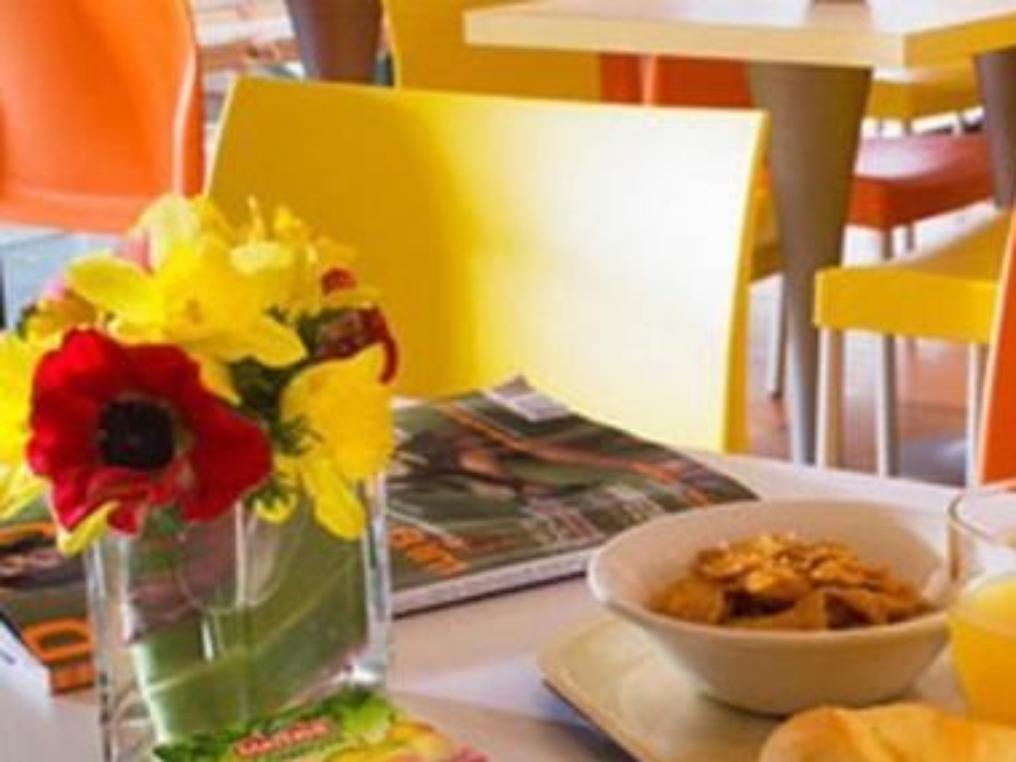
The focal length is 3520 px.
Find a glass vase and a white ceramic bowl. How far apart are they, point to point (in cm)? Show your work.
Glass vase: at (229, 626), depth ≈ 141.9 cm
White ceramic bowl: at (784, 650), depth ≈ 142.7 cm
Offset across the image ≈ 22.4 cm
Depth offset = 142.7 − 141.9 = 0.8 cm
Straight-line distance = √(offset across the image² + depth offset²) = √(22.4² + 0.8²) = 22.4 cm
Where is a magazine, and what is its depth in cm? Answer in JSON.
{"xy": [521, 492], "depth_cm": 172.0}
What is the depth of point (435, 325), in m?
2.222
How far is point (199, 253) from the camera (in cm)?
137.4
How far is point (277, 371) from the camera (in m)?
1.394
